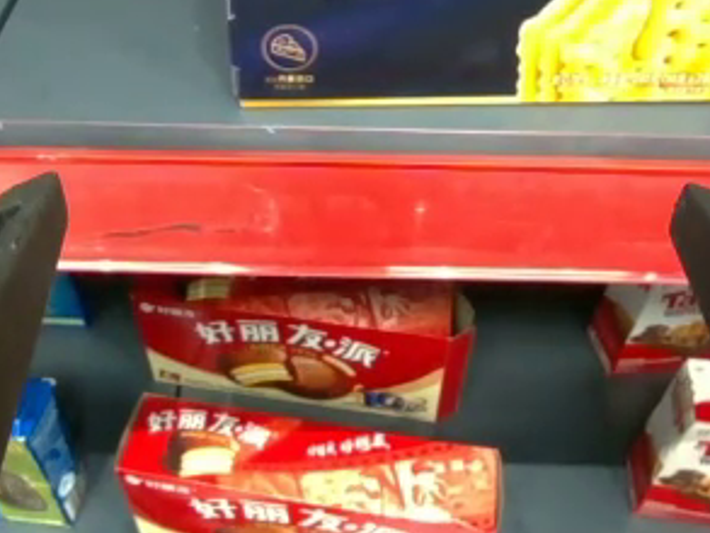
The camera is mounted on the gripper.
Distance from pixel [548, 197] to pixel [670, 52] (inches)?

About 2.3 inches

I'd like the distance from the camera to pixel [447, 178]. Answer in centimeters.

About 25.4 centimeters

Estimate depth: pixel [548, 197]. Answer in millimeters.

About 258 millimeters

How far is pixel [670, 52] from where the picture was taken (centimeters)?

About 25.1 centimeters

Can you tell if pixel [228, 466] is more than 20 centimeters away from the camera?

Yes

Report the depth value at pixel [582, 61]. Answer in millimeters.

About 252 millimeters

